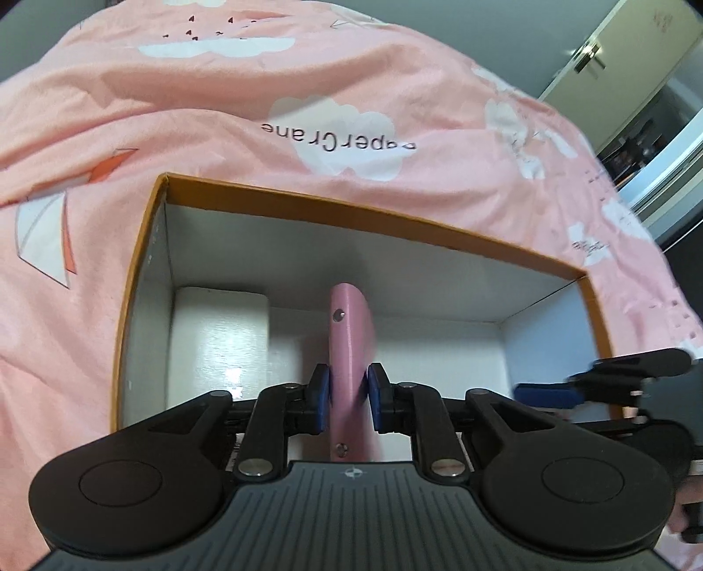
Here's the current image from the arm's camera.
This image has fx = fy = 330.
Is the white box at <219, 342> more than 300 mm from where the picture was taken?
No.
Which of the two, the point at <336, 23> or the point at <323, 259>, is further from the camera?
The point at <336, 23>.
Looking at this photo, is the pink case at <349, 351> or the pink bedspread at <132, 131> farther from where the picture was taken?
The pink bedspread.
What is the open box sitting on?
A printed cloth, like bedding
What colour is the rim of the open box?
Orange-brown
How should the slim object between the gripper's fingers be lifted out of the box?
Hold it firmly by its sides and lift it straight up so it clears the walls of the box.
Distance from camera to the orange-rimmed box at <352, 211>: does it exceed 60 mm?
Yes.
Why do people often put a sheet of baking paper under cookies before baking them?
It stops the cookies from sticking to the tray and makes cleaning up easier.
